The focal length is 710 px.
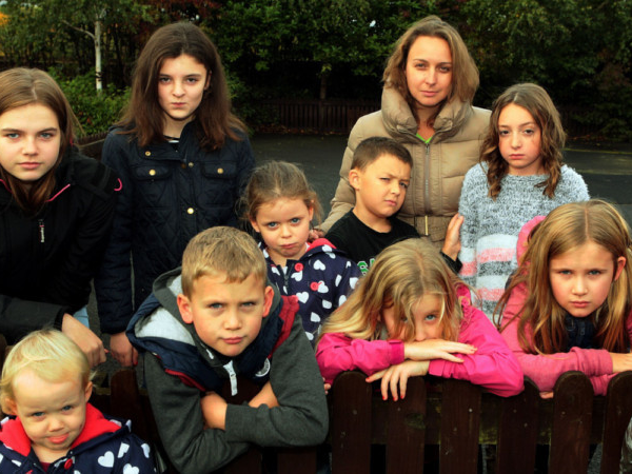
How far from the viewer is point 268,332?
2.29 m

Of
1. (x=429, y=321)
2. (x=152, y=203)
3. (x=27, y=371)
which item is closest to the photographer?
(x=27, y=371)

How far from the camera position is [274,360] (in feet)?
7.59

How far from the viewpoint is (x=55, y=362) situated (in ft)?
7.09

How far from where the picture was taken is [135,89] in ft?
10.7

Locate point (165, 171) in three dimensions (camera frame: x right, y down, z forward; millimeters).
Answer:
(-689, -303, 3276)

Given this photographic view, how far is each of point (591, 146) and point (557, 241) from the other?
18.0 metres

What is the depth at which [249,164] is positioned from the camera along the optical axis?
11.3 feet

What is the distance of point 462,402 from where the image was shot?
96.0 inches

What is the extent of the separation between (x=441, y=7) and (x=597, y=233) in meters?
19.2

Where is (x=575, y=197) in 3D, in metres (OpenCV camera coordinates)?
(1.23, -0.19, 3.32)

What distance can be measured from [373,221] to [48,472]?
1.75 metres

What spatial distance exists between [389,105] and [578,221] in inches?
51.8

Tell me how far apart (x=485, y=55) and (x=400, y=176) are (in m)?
17.8

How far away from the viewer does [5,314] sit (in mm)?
2583

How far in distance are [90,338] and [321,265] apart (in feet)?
3.13

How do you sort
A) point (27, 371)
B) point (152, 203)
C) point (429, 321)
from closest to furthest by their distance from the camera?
1. point (27, 371)
2. point (429, 321)
3. point (152, 203)

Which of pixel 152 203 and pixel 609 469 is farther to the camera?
pixel 152 203

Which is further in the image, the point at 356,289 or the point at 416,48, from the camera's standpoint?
the point at 416,48

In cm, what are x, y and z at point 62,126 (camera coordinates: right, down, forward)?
(-100, -44, 283)

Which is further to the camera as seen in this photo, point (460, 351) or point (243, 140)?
point (243, 140)

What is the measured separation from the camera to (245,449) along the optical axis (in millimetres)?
2323

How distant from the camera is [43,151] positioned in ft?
8.82
